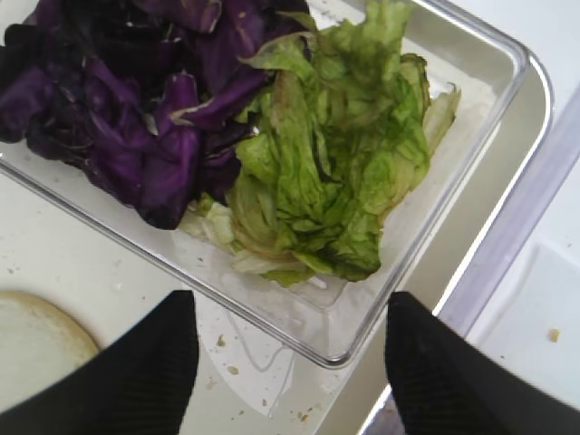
The spot at pixel (111, 154) lies at roughly 8 inches from the camera.
The real-world distance between the spot at pixel (285, 309) and the spot at pixel (111, 154) is approximately 4 inches.
From the camera, the spot at pixel (336, 408) is more distant than the spot at pixel (436, 391) by 5 inches.
Measured from the camera, the spot at pixel (272, 291) is 8 inches away.
The spot at pixel (72, 328) sits 8 inches from the camera.
The z-distance from the camera to the spot at pixel (285, 309) is 8 inches.
